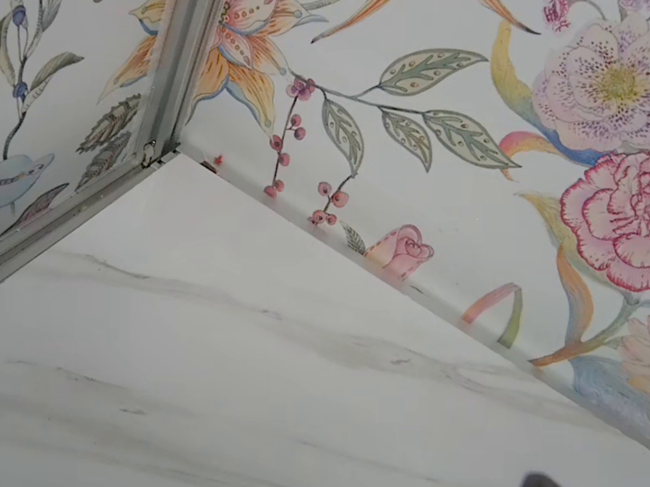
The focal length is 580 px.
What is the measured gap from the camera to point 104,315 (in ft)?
1.272

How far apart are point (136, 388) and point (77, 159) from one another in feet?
0.784

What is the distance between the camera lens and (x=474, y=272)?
23.25 inches

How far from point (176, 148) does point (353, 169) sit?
196 millimetres

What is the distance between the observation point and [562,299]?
1.894ft

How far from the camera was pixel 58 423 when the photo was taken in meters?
0.322

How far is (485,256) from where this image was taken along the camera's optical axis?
0.581m

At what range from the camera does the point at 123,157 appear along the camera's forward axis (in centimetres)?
58.9

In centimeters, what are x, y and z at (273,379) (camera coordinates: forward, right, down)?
(41.9, -4.0, 8.8)

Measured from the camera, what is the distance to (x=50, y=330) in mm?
359

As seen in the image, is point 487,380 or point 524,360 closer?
point 487,380

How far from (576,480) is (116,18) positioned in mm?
493

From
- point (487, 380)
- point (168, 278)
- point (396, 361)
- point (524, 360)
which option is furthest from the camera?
point (524, 360)

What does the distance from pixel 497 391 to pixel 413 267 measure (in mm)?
135

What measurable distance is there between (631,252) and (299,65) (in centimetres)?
32.8

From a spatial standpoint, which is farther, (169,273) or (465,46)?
(465,46)

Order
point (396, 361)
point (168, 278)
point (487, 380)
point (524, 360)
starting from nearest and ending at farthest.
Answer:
point (168, 278) → point (396, 361) → point (487, 380) → point (524, 360)

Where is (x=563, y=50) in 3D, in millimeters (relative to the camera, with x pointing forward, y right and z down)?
(491, 188, -148)

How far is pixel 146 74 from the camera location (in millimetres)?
547

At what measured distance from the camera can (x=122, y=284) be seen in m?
0.412

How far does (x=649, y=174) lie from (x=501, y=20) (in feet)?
0.550

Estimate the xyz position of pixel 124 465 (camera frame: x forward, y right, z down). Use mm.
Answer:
(324, -115, 116)

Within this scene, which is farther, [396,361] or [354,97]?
[354,97]
